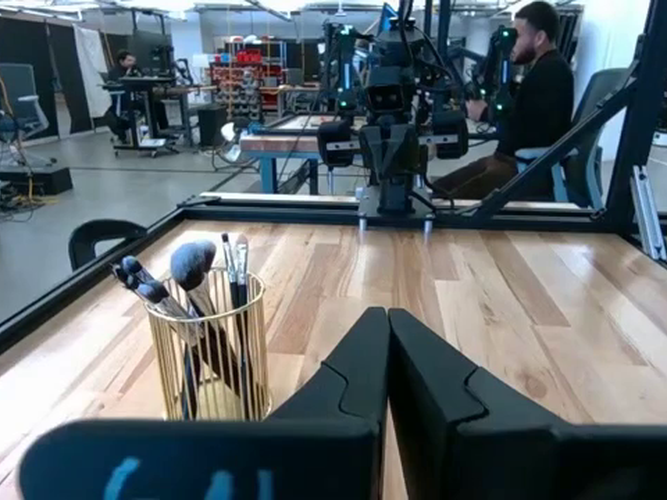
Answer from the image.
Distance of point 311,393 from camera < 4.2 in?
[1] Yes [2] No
1
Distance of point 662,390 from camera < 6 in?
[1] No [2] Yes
1
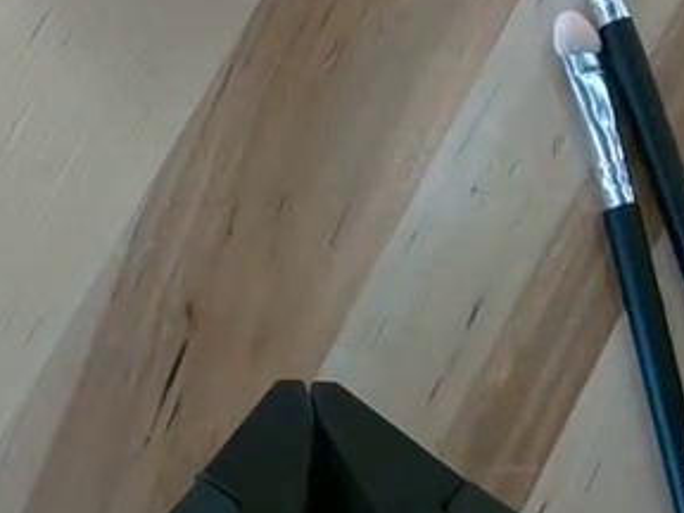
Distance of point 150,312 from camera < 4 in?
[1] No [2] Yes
1
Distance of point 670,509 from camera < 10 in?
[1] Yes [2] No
1
